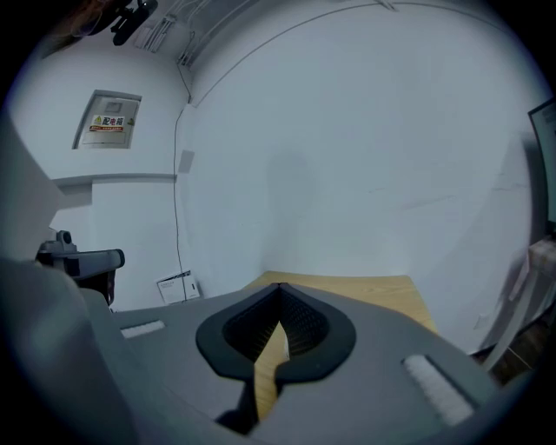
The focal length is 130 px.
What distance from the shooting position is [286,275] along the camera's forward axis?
0.55 m

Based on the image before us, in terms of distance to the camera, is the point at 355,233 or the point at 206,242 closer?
the point at 355,233

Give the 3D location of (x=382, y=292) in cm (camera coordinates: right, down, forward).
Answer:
(30.3, 21.0, 29.2)

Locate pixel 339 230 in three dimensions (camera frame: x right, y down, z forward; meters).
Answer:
(0.212, 0.036, 0.431)

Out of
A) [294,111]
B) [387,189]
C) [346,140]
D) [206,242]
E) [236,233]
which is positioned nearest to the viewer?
[387,189]

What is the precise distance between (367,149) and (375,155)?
0.107 ft

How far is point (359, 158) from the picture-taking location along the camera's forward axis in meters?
0.36

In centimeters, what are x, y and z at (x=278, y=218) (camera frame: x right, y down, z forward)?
(0.0, -0.8, 56.0)

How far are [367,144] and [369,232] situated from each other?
0.941 ft

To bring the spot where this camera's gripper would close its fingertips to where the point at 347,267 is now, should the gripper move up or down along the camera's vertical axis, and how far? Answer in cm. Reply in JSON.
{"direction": "down", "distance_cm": 11.7}

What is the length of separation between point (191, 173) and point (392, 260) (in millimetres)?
1364

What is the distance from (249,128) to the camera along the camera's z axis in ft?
1.90

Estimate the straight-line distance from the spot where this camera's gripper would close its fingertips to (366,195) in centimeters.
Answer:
41.1

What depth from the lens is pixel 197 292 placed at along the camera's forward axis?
889 millimetres

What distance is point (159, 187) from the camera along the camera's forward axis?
2.655 feet

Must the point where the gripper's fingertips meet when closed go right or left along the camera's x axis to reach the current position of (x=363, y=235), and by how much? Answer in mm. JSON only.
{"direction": "right", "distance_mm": 289}

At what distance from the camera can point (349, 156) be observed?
37.8 centimetres

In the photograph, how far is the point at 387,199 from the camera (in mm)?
336

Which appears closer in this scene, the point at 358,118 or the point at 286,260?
the point at 358,118

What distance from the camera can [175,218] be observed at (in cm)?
91.9

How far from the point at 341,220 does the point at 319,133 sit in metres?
0.33

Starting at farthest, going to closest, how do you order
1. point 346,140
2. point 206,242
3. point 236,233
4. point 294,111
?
point 206,242 > point 236,233 > point 294,111 > point 346,140

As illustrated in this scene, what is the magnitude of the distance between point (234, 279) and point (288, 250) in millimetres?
487

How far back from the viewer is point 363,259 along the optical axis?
394 mm

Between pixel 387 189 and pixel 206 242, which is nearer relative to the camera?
pixel 387 189

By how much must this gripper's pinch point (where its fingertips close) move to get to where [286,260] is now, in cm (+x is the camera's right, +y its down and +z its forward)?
(4.2, 12.5, 46.0)

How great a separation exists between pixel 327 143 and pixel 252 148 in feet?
1.18
